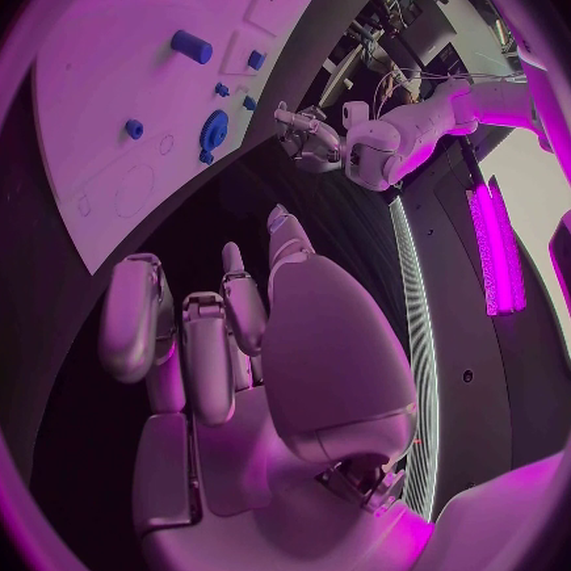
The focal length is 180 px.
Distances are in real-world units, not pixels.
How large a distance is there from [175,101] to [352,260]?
118.5cm

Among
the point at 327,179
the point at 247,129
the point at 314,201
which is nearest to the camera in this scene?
the point at 247,129

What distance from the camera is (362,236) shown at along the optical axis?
1.421 meters

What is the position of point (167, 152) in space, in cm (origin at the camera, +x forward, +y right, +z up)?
(17.5, -15.5, 13.9)

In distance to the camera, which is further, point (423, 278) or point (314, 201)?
point (423, 278)

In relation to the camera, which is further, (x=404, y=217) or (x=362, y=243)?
(x=404, y=217)

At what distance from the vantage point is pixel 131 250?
0.218 metres

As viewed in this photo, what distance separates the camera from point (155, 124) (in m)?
0.124

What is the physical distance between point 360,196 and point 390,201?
1.137 m

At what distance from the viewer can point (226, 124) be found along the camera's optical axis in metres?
0.238

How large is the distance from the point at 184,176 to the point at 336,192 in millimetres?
1432

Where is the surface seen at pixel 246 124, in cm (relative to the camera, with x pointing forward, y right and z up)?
(33.0, -8.8, 29.2)

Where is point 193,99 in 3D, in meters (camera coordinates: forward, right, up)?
(0.153, -0.113, 0.184)

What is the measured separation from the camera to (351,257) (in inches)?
45.80

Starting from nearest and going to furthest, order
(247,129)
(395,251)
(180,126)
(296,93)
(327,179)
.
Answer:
(180,126), (247,129), (296,93), (327,179), (395,251)

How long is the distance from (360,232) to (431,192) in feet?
5.267

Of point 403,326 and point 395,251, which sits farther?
point 395,251

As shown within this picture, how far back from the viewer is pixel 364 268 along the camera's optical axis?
1229mm

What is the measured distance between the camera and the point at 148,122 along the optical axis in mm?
115

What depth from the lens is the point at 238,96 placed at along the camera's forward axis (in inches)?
9.13

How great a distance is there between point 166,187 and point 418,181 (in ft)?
10.801

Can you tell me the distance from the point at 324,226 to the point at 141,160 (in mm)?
1069

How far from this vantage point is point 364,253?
1.313 metres
